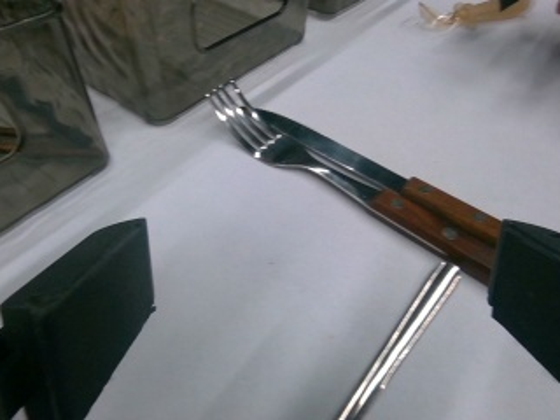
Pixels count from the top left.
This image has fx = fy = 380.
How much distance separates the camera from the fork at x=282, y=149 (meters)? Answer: 0.205 meters
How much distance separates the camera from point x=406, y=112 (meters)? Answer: 0.241 meters
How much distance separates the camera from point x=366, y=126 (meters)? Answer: 0.229 meters
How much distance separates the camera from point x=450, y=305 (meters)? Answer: 0.155 meters
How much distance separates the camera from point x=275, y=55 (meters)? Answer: 0.274 meters
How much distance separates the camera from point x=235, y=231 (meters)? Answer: 0.172 meters
